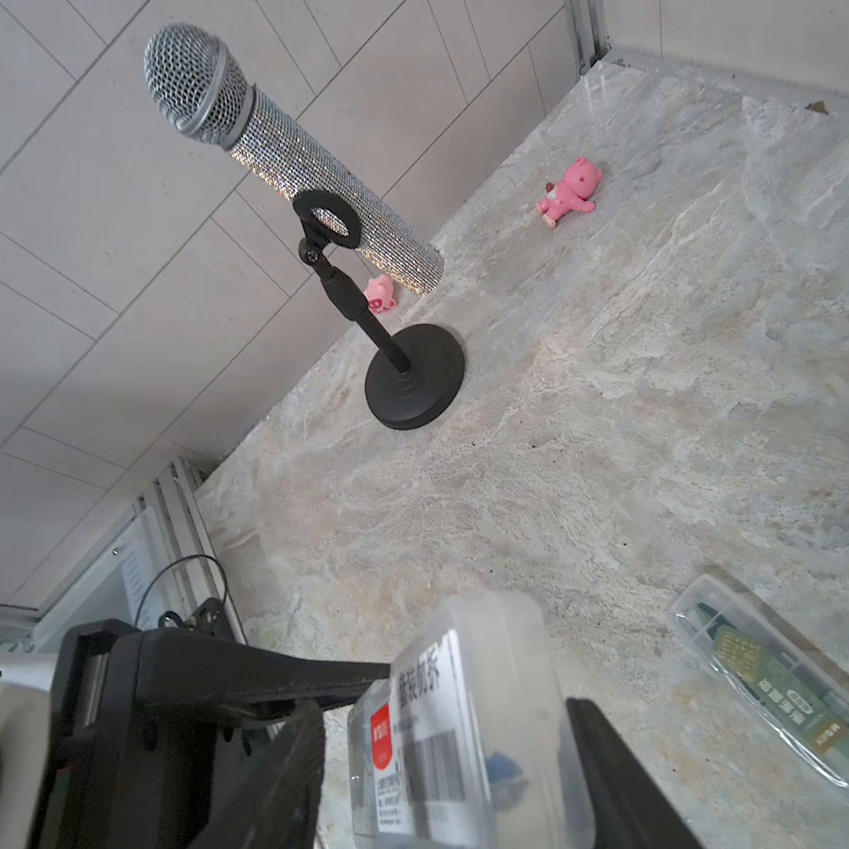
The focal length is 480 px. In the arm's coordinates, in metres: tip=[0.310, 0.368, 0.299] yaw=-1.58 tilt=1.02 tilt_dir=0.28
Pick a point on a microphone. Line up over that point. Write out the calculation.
Microphone: pixel (217, 110)
Going straight down, the gripper lands at: (623, 727)
Error right in the picture ~ -0.138 m
Error up in the picture ~ 0.283 m
Picture right, in the arm's axes = (cos(yaw), sin(yaw)) = (cos(-1.58), sin(-1.58)) = (-0.009, -1.000)
Picture up, in the arm's axes = (-sin(yaw), cos(yaw)) = (1.000, -0.009)
Move = error right * picture right + error up * picture up = -0.138 * (-0.009, -1.000) + 0.283 * (1.000, -0.009) = (0.284, 0.135) m
New position = tip + move = (0.310, 0.368) + (0.284, 0.135) = (0.594, 0.503) m
Distance to move = sqrt(0.284**2 + 0.135**2) = 0.314 m
Lined up before the move (within 0.02 m)? 0.314 >= 0.02, so no
